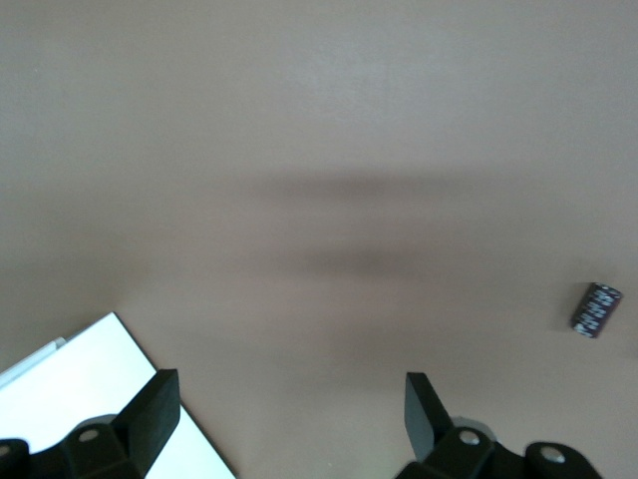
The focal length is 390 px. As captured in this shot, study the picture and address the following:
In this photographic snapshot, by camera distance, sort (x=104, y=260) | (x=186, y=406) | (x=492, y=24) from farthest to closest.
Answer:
1. (x=186, y=406)
2. (x=104, y=260)
3. (x=492, y=24)

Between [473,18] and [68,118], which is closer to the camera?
[473,18]

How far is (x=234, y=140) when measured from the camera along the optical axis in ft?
1.538

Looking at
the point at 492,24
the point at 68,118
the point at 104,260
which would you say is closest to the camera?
the point at 492,24

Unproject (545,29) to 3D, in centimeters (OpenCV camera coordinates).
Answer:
(23.0, -21.7, 39.2)

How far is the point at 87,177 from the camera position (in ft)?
1.672

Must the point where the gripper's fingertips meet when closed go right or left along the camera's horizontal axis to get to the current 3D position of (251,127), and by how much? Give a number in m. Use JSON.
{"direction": "left", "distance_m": 0.073}

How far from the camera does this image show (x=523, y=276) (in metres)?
0.469

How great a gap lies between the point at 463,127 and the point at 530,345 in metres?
0.292

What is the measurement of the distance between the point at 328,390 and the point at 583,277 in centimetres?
36.3

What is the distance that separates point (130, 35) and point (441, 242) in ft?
1.459

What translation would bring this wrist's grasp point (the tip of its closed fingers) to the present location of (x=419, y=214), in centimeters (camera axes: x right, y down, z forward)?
(12.8, -9.2, 30.1)

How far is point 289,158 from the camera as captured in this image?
0.466m

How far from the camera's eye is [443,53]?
1.349ft

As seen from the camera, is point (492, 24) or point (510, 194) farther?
point (510, 194)

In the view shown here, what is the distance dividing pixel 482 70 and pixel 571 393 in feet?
1.400

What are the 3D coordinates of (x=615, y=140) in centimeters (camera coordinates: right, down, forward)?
(31.8, -10.9, 41.3)

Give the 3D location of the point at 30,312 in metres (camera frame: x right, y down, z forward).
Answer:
(-0.448, 0.111, 0.588)

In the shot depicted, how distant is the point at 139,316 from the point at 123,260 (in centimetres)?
8.7

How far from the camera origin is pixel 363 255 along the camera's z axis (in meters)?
0.489

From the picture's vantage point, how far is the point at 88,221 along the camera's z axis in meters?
0.528

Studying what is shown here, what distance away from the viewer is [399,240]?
47.7 cm

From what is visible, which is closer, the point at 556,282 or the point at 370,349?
the point at 556,282

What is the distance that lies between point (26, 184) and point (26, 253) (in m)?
0.106

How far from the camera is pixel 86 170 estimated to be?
507 mm

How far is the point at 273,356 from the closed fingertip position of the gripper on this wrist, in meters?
0.405

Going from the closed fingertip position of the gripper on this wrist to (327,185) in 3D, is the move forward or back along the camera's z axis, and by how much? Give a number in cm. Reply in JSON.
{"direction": "forward", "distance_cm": 30.5}
